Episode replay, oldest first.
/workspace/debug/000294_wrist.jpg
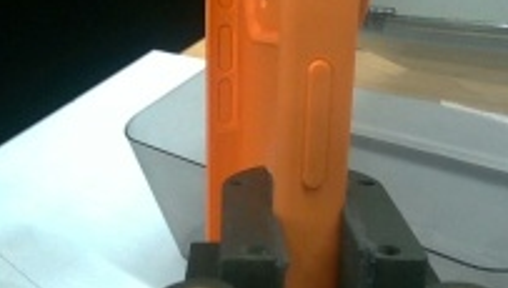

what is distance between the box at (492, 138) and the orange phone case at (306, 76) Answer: Just about 34.0cm.
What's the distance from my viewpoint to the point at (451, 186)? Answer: It's roughly 35.1cm from the lens.
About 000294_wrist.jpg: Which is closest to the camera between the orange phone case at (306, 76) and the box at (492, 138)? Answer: The nearer one is the orange phone case.
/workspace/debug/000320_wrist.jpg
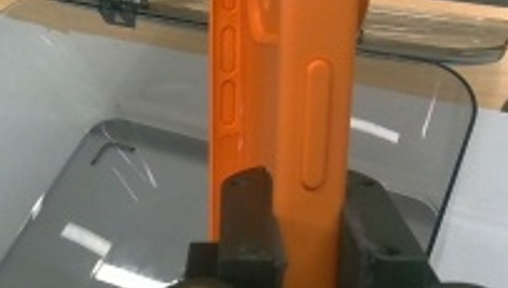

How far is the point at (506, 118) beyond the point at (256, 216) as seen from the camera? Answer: My estimate is 20.6cm.
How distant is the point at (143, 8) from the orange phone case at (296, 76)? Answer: Around 19.3cm, point to point.
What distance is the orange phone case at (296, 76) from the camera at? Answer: Somewhere near 8.0cm.
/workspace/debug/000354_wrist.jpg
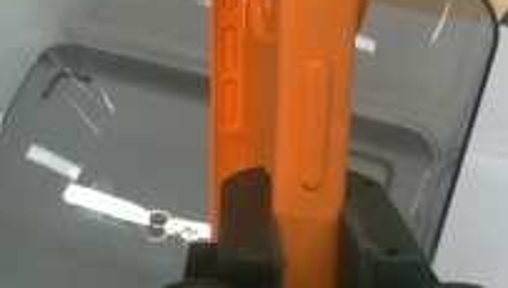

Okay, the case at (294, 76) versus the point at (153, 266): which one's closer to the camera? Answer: That would be the case at (294, 76).
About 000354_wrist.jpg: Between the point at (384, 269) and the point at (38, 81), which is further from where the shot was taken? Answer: The point at (38, 81) sits farther back.
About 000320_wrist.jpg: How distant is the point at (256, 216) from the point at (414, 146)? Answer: It's about 22.6cm.
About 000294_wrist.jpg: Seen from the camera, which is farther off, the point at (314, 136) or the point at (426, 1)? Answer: Looks like the point at (426, 1).
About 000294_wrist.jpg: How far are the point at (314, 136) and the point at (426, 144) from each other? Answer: Around 33.2cm, point to point.
